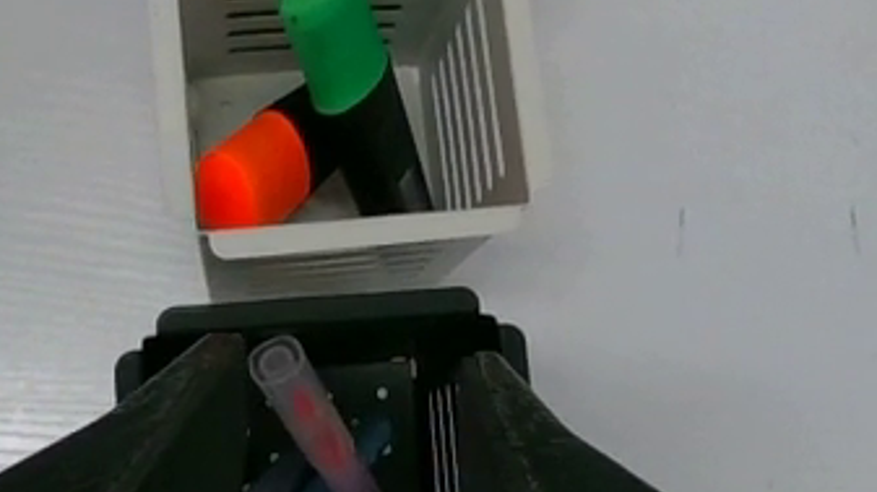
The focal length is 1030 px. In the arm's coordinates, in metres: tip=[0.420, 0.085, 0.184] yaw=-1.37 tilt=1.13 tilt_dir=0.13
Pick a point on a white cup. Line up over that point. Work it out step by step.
White cup: pixel (506, 89)
Spot straight below the gripper: (310, 411)
Offset right in the picture ≈ 0.044 m
Offset up in the picture ≈ 0.075 m
Picture right, in the arm's axes = (cos(yaw), sin(yaw)) = (cos(-1.37), sin(-1.37)) = (0.199, -0.980)
Picture up, in the arm's axes = (-sin(yaw), cos(yaw)) = (0.980, 0.199)
Move = offset right × picture right + offset up × picture up = 0.044 × (0.199, -0.980) + 0.075 × (0.980, 0.199) = (0.082, -0.028) m
Target = tip + move = (0.420, 0.085) + (0.082, -0.028) = (0.502, 0.057) m
Distance to move = √(0.082² + (-0.028)²) = 0.087 m
Lined up before the move (within 0.02 m)? 0.087 ≥ 0.02, so no
